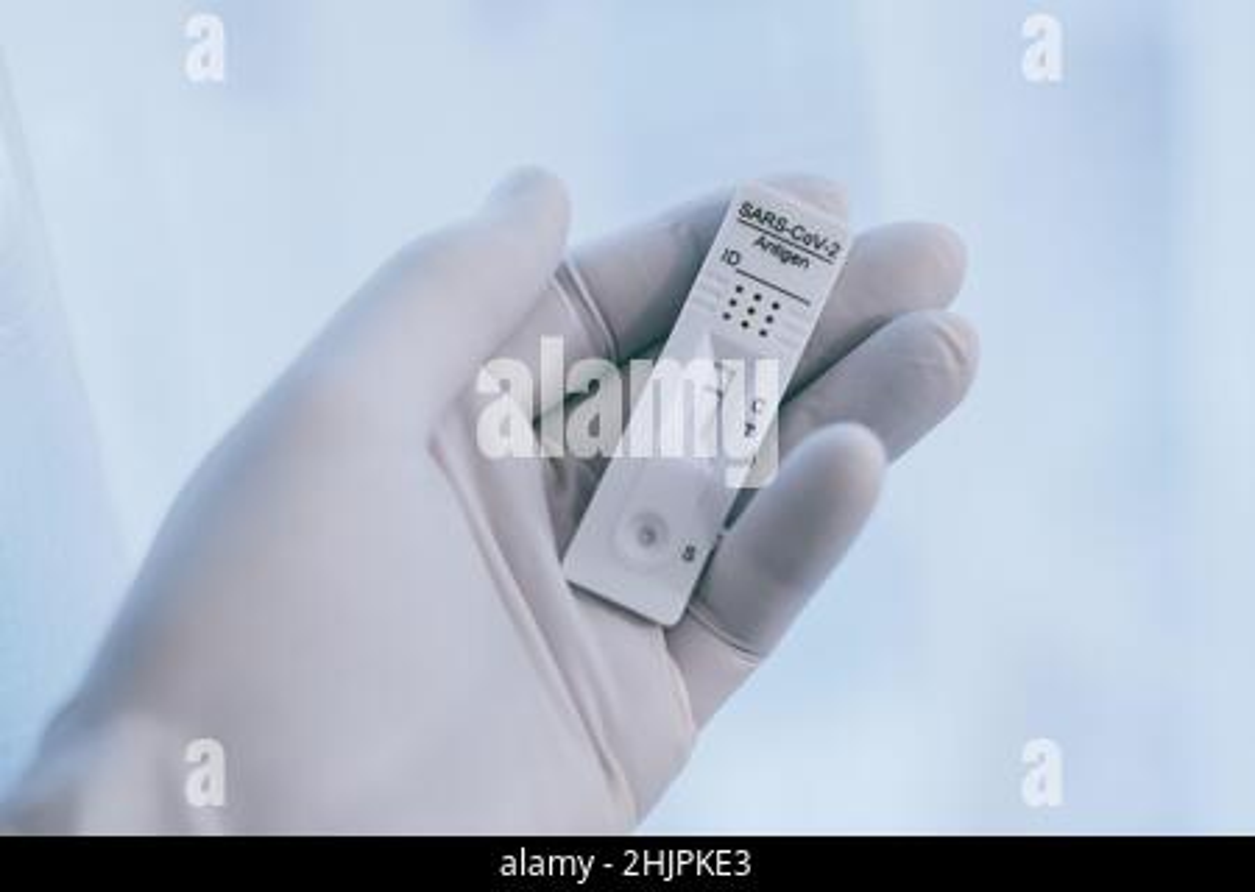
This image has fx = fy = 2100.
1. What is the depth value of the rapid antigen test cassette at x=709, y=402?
It's roughly 32.5 centimetres from the lens.
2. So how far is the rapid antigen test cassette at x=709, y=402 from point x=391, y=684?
I get 6.7 centimetres.
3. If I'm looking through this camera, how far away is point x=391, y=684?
29.7 centimetres, roughly.
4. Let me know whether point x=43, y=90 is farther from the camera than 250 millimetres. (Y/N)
Y.
